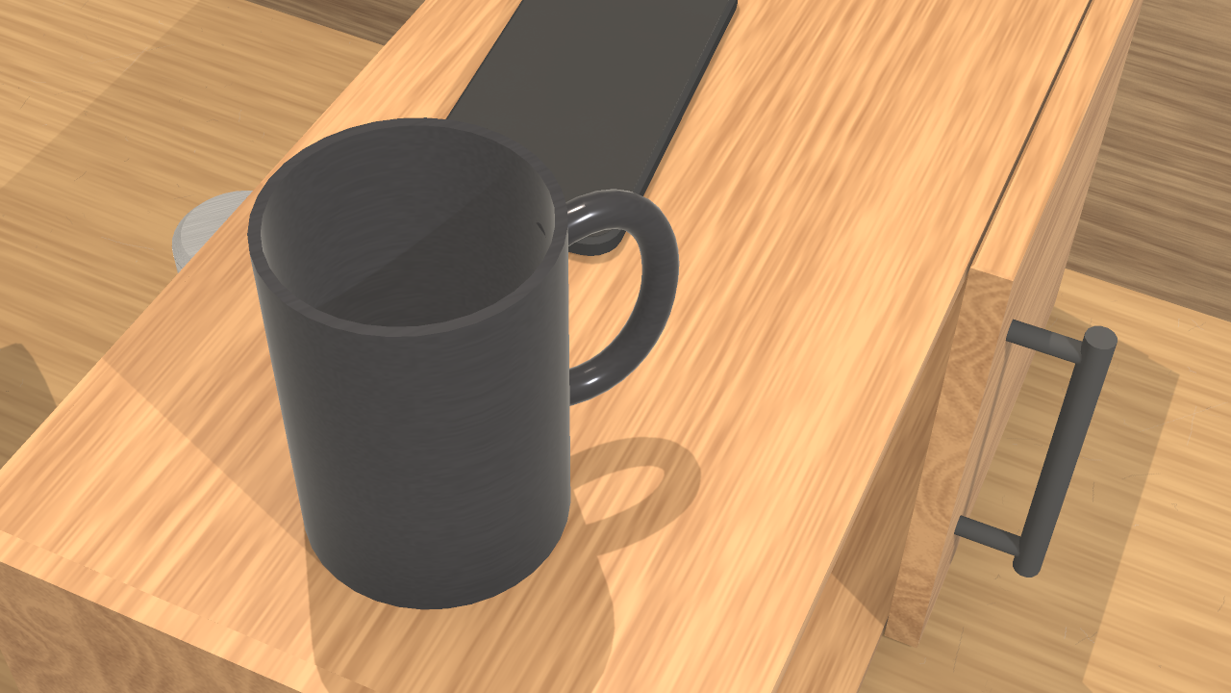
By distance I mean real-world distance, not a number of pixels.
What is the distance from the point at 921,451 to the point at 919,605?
10.1cm

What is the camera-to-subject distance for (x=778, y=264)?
1.766 feet

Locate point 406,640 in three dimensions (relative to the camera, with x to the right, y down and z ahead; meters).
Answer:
(-0.054, 0.076, 0.442)

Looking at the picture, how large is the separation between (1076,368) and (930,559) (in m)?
0.104

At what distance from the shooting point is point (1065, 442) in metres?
0.609

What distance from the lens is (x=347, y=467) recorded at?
41.0 centimetres

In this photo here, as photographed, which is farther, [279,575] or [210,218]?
[210,218]

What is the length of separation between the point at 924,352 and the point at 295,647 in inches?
8.06

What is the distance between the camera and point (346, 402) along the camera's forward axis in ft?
1.283

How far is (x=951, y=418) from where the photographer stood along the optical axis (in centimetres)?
59.0

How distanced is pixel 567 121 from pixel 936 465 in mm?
180

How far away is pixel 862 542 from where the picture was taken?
72.0 cm

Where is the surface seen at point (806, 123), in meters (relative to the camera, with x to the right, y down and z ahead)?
(0.065, -0.076, 0.585)

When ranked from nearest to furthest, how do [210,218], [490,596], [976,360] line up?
[490,596] < [976,360] < [210,218]

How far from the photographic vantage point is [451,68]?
60.3cm

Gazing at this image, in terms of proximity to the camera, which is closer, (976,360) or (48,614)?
(48,614)

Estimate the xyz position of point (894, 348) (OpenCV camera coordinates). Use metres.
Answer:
(0.084, 0.001, 0.514)

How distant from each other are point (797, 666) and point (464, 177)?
0.320 m

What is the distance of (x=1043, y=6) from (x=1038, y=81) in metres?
0.045

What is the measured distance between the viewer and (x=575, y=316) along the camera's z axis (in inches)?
20.54

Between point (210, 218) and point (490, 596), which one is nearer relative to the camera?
point (490, 596)

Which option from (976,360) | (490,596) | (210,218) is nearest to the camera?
(490,596)

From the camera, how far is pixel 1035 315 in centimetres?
70.5
